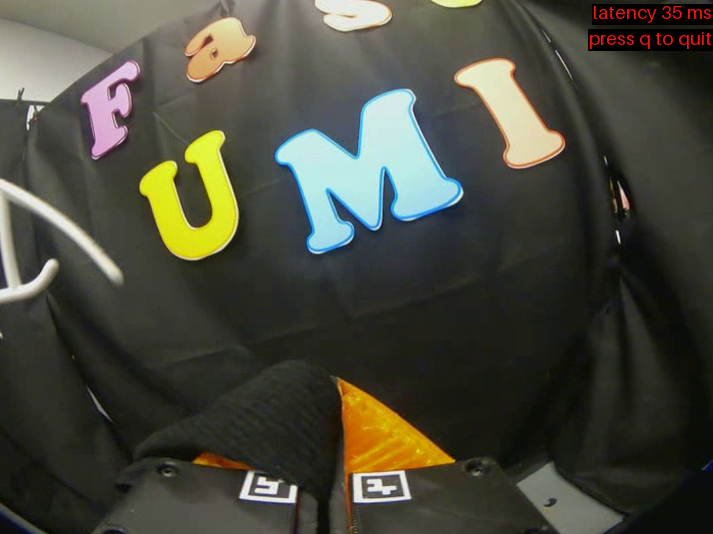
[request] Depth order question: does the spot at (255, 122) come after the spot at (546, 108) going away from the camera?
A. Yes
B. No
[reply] A
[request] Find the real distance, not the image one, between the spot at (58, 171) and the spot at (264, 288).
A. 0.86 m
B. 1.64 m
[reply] A
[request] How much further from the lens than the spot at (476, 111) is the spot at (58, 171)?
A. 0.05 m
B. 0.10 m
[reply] B
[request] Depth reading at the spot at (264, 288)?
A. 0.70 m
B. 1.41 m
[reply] A
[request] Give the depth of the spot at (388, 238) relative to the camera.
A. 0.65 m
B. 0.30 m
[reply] A
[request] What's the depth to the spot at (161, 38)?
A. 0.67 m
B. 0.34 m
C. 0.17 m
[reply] A
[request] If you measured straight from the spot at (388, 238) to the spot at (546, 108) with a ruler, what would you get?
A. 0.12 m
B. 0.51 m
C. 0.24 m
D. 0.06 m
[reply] B
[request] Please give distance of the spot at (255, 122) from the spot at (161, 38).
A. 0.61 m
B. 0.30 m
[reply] A
